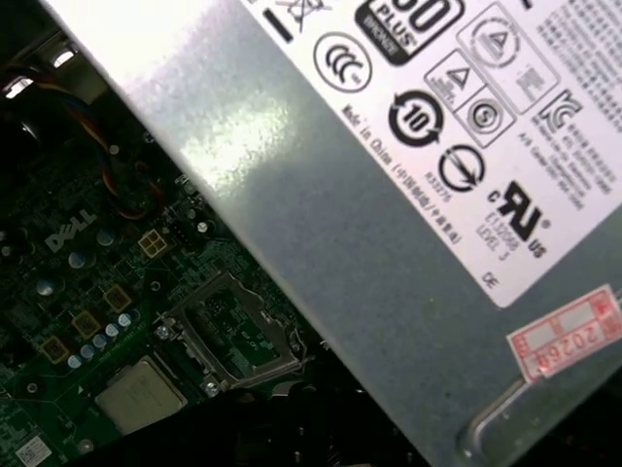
distance from camera to pixel 52,276?
Answer: 18.1 cm
Report the depth value at the grey power-supply box at 390,196.
Answer: 4.7 cm
Who's farther from the camera here, pixel 561,272 or pixel 51,280?
Answer: pixel 51,280
How much distance separates the camera from pixel 502,161?
Answer: 4.7 cm
Depth estimate for pixel 99,393, please.
Answer: 18.1 cm
What is the distance between the camera and pixel 193,285?
Answer: 18.6 cm
